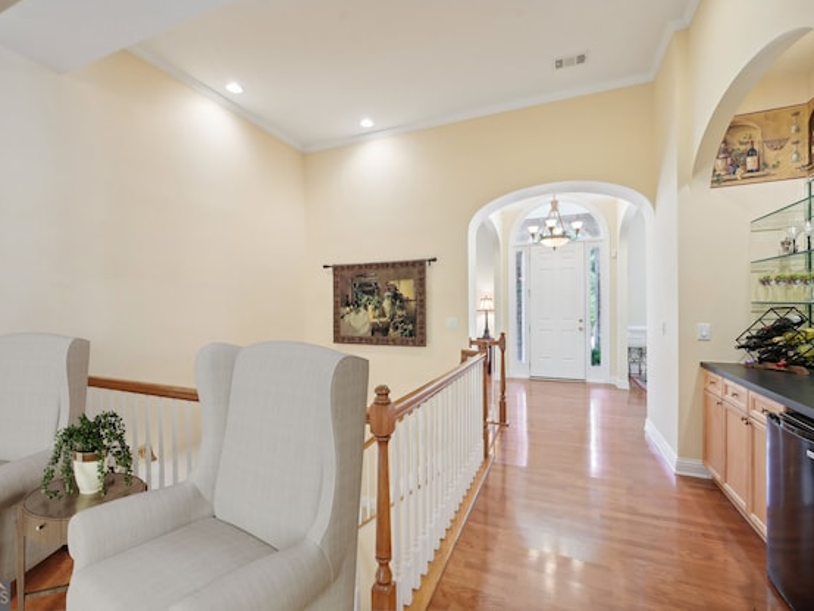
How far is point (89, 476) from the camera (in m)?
1.69
